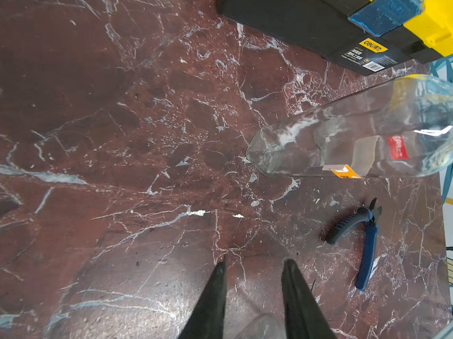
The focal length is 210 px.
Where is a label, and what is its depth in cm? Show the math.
Location: (397, 140)
Edges: (395, 135), (400, 159)
Size in pixels = sqrt((400 - 395)**2 + (159 - 135)**2) = 25 px
Real size ~ 1.6 cm
Distance = focal length * real size / size in pixels = 210 * 1.6 / 25 = 13.4 cm
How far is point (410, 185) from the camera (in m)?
0.51
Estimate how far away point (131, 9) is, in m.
0.23
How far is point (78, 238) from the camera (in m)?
0.19
